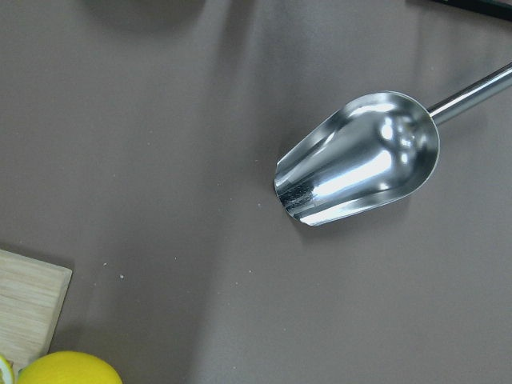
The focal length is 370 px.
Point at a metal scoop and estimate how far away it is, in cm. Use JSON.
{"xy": [360, 159], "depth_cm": 34.1}
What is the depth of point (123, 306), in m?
0.341
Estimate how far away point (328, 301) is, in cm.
34.7
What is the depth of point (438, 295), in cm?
35.1
